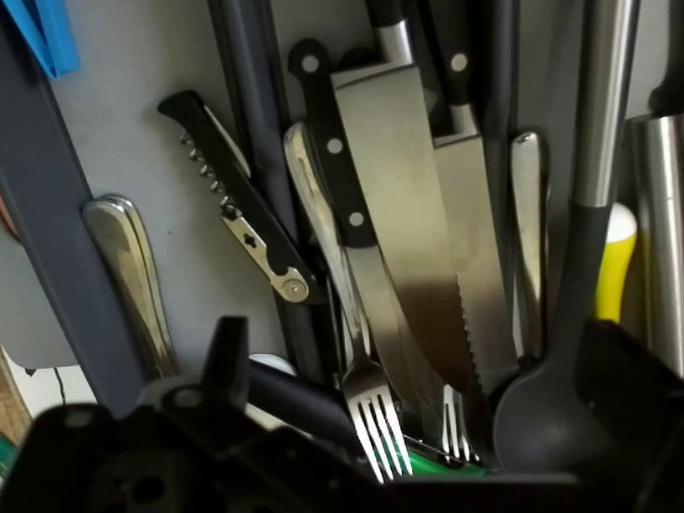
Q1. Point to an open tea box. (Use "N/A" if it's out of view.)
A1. N/A

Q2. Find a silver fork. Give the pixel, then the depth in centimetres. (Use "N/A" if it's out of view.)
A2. (378, 415), 35.6 cm

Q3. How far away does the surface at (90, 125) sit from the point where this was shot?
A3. About 29.2 cm.

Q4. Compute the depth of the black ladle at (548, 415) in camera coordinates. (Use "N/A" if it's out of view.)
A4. About 36.0 cm.

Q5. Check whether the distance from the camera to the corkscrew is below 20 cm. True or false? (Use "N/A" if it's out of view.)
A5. False.

